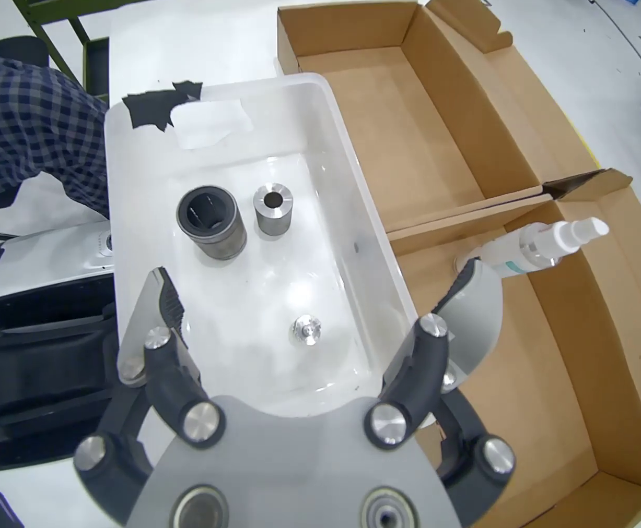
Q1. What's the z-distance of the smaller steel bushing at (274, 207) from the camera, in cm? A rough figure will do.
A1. Roughly 25 cm from the viewpoint.

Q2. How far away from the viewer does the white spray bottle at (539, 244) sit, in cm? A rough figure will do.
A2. I'd estimate 20 cm.

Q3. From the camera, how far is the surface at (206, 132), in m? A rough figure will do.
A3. I'd say 0.23 m.

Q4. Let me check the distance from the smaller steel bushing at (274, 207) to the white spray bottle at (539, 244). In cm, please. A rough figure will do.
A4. 23 cm or so.

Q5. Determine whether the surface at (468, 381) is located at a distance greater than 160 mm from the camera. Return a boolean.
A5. True

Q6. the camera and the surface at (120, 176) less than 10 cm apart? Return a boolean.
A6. False

